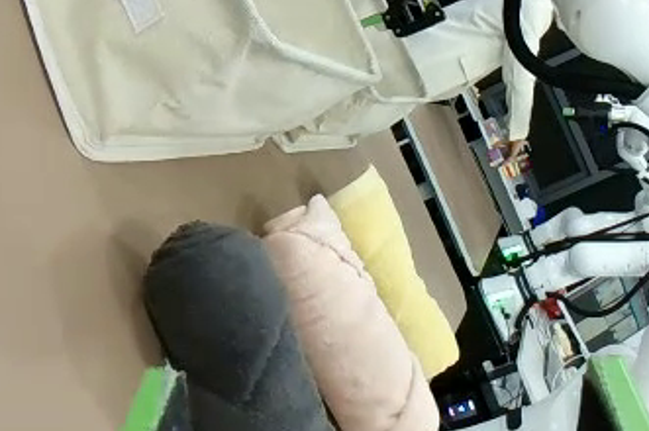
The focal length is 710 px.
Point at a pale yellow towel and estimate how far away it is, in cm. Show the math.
Location: (365, 210)
Endpoints: (352, 183), (450, 364)
Size in the image = sqrt((450 - 352)**2 + (364 - 183)**2) = 206 px
True size ~ 20.5 cm
Depth = focal length * true size / size in the image = 710 * 20.5 / 206 = 70.7 cm
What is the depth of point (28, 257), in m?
0.318
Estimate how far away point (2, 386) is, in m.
0.267
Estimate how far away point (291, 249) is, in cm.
53.0
